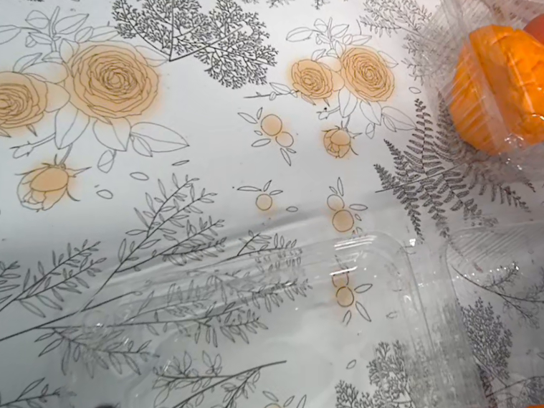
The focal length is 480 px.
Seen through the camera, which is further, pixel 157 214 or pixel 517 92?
pixel 517 92

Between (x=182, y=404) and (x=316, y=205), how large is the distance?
103 mm

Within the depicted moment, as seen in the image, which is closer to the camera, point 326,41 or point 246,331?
point 246,331

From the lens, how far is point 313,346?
0.741ft

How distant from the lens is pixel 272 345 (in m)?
0.220

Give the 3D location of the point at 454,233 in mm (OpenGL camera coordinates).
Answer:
(108, -16, -274)

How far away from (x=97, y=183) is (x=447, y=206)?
188mm

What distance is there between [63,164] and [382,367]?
16.5 centimetres

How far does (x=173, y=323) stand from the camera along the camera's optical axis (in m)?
0.212

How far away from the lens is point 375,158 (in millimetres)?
276

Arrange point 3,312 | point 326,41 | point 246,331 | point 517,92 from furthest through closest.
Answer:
1. point 326,41
2. point 517,92
3. point 246,331
4. point 3,312

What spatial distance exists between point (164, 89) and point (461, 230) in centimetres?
18.2

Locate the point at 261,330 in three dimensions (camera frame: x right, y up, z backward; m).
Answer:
(-0.002, -0.051, -0.221)

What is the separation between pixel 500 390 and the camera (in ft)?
0.813

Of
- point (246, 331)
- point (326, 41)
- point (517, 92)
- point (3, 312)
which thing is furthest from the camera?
point (326, 41)

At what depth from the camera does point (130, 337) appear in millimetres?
205

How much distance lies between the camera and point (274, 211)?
243 millimetres

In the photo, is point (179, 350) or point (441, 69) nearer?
point (179, 350)

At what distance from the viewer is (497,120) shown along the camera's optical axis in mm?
238

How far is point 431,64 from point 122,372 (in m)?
0.254

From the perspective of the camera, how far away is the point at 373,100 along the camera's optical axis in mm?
292

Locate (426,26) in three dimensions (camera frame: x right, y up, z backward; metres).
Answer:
(0.116, 0.124, -0.338)

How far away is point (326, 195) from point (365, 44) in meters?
0.112
